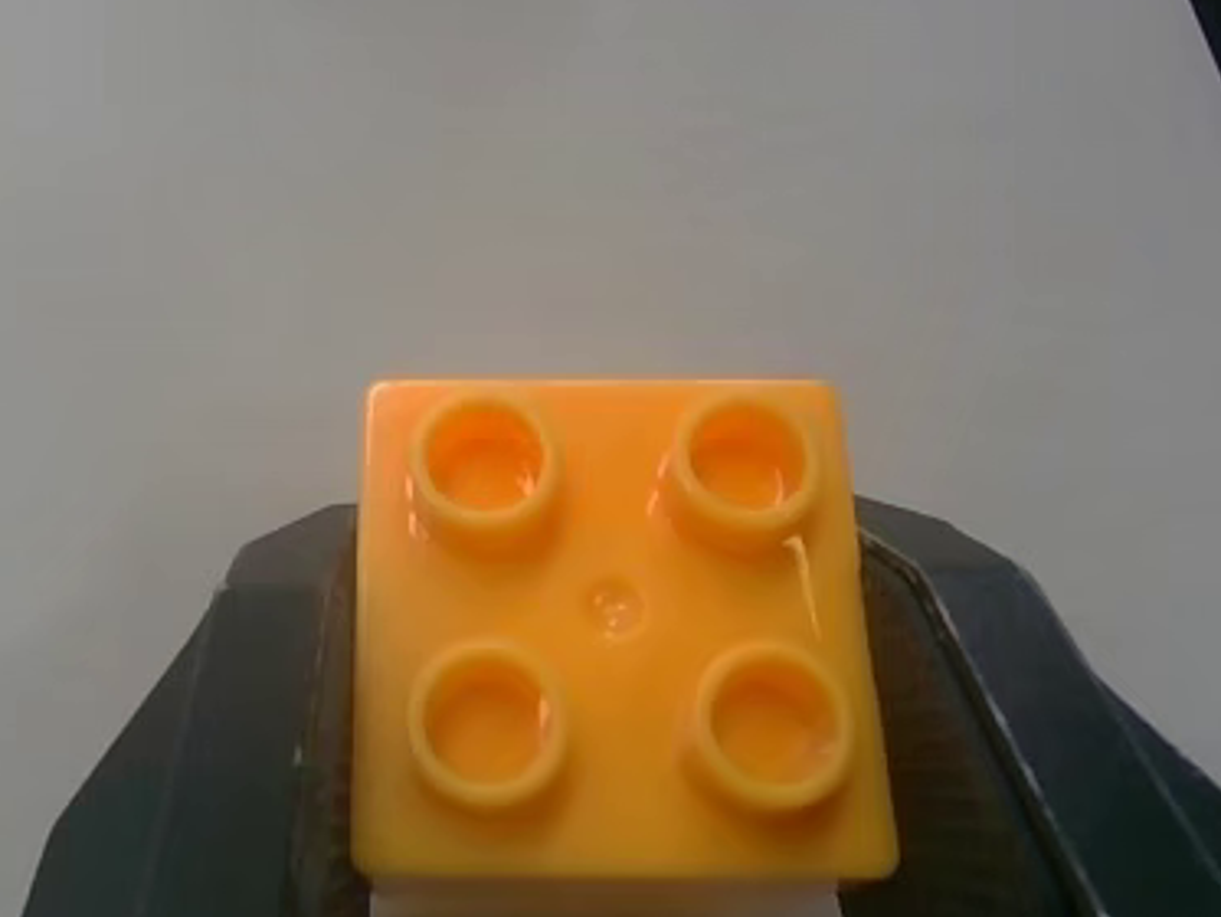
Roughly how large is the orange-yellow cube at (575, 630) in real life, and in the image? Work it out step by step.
Actual size ≈ 3.2 cm
Opposite edges: (358, 630), (862, 630)
Size in the image = 862 - 358 = 504 px
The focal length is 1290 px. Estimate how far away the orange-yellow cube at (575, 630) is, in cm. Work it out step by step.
Depth = focal length · actual size / size in the image = 1290 · 3.2 / 504 = 8.2 cm
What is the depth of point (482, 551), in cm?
8.4
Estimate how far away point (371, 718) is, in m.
0.080
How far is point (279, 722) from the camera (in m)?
0.068
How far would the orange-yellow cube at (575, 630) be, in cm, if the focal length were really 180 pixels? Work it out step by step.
Depth = focal length · actual size / size in the image = 180 · 3.2 / 504 = 1.1 cm
